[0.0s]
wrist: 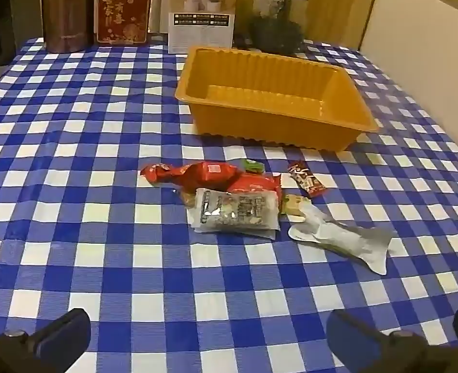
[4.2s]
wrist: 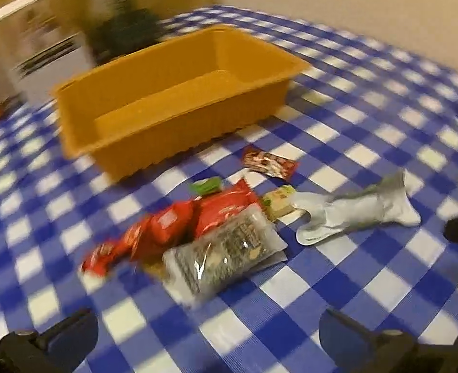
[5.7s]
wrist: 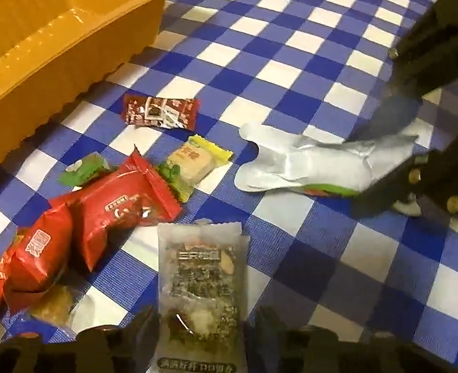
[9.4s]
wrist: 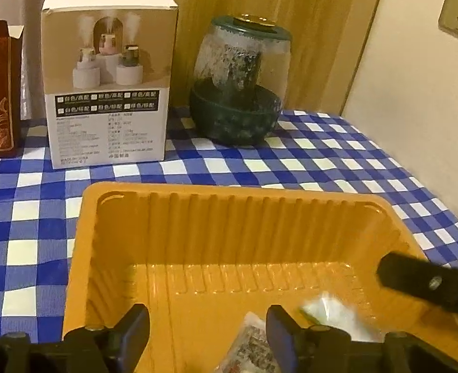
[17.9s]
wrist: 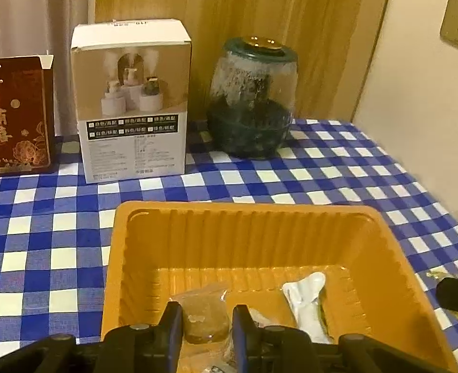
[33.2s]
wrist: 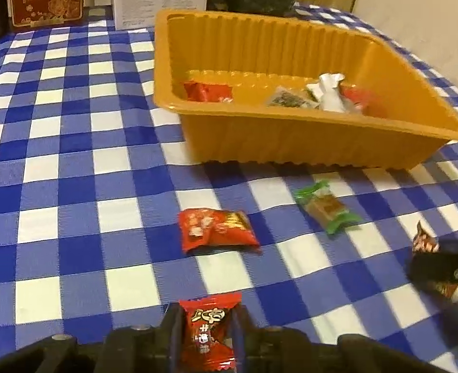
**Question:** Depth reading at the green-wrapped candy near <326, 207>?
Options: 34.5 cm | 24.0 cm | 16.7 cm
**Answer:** 24.0 cm

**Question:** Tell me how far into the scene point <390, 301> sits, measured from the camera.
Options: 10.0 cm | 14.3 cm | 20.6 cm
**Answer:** 20.6 cm

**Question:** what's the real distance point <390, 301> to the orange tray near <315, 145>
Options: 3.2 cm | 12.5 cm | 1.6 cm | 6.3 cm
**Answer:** 12.5 cm

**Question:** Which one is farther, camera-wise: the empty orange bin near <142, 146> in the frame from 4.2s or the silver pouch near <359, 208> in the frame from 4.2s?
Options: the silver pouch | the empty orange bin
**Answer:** the empty orange bin

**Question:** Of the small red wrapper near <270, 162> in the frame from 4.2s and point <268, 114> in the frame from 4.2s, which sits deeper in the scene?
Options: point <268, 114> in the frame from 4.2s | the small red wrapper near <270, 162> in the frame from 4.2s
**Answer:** point <268, 114> in the frame from 4.2s

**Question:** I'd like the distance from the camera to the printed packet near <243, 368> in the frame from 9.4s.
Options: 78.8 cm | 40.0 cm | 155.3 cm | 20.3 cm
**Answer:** 20.3 cm

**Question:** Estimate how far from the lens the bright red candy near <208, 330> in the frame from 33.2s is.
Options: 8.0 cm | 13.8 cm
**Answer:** 13.8 cm

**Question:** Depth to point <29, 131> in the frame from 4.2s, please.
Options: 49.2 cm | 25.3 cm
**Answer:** 49.2 cm

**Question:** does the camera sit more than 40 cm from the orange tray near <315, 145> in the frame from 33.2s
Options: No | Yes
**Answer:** No

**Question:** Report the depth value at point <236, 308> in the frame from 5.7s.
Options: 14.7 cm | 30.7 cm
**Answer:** 14.7 cm

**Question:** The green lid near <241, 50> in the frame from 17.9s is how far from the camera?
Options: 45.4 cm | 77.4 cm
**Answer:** 45.4 cm

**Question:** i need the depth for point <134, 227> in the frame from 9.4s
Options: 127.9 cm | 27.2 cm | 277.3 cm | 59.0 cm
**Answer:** 27.2 cm

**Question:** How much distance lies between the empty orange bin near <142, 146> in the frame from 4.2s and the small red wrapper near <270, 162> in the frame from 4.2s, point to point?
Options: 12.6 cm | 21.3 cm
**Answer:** 12.6 cm

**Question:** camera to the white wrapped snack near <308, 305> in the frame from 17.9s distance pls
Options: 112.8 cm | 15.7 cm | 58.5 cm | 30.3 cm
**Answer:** 30.3 cm

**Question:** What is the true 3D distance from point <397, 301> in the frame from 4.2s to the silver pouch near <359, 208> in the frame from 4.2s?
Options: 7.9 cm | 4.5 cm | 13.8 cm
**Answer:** 7.9 cm

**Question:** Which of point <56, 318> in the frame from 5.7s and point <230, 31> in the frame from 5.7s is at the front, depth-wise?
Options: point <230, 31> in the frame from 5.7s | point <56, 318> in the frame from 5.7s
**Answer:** point <56, 318> in the frame from 5.7s

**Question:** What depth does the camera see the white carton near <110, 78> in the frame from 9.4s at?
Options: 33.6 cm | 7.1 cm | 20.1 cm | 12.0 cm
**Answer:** 33.6 cm

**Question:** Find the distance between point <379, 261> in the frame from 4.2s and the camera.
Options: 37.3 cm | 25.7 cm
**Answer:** 25.7 cm

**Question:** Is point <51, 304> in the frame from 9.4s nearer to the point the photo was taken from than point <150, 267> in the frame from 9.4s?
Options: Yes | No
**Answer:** Yes

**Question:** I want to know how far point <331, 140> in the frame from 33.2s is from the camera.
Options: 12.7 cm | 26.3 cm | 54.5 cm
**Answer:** 26.3 cm

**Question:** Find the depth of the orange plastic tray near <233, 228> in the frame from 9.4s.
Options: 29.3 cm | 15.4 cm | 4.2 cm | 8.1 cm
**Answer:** 29.3 cm

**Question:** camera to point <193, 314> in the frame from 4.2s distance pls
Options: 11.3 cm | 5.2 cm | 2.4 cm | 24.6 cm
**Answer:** 24.6 cm

